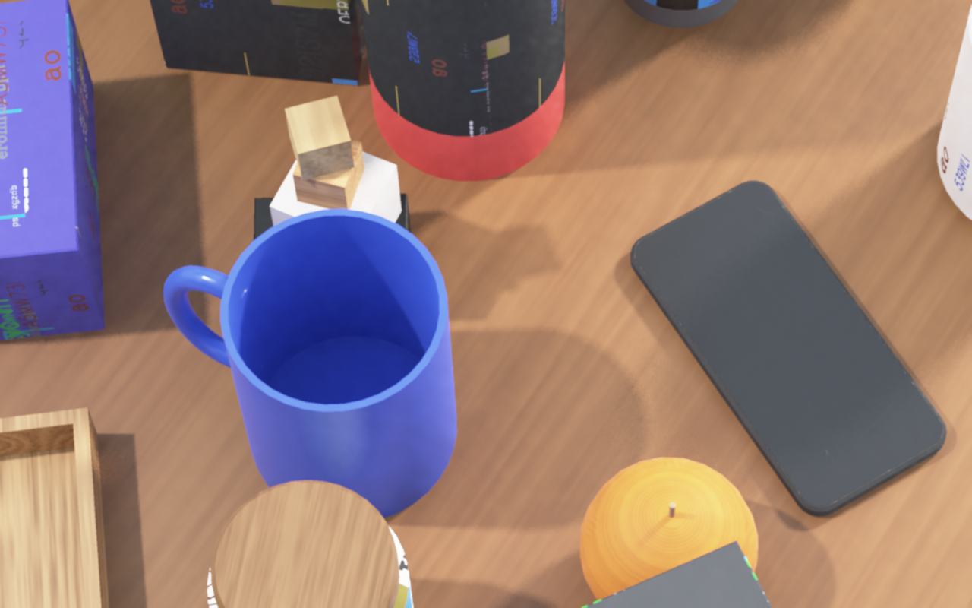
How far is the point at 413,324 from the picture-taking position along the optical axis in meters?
1.163

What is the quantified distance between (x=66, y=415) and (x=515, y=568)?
7.88 inches

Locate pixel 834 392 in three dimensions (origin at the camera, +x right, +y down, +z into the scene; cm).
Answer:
(14.9, 3.8, 117.4)

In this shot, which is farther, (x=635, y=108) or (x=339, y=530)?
(x=635, y=108)

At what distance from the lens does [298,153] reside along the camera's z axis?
3.616ft

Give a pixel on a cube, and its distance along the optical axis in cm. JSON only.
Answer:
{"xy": [320, 137], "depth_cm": 110.5}

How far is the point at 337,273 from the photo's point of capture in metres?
1.143

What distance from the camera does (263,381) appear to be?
1180 mm

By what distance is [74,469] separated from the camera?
3.845 feet

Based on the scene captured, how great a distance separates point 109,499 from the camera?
116.8cm

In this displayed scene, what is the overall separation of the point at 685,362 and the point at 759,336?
0.112 ft

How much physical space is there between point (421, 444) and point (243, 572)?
0.379 feet

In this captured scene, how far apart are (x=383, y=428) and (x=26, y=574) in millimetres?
179

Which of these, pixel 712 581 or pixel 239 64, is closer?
pixel 712 581

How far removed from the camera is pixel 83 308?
1.185 metres

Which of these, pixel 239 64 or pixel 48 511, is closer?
pixel 48 511

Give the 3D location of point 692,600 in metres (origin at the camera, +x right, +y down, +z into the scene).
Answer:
(0.077, 0.110, 1.015)

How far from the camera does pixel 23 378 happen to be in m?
1.195
